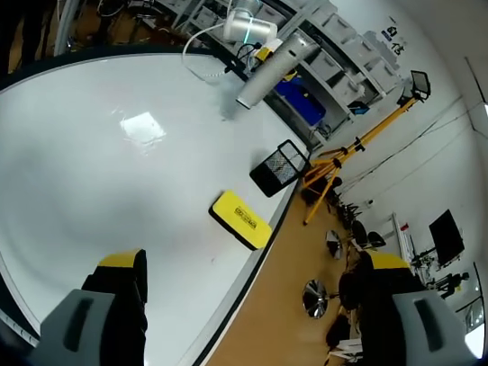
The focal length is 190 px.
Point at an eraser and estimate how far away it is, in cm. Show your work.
Pixel: (240, 218)
Edge pixels: (216, 198), (266, 243)
Size in the image = √((266 − 216)² + (243 − 198)²) = 67 px
Physical size ≈ 11.3 cm
Depth = focal length × physical size / size in the image = 190 × 11.3 / 67 = 32.0 cm
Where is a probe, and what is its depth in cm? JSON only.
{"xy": [270, 72], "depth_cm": 31.9}
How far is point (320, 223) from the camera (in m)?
2.028
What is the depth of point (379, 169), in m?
2.239
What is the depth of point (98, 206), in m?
0.184
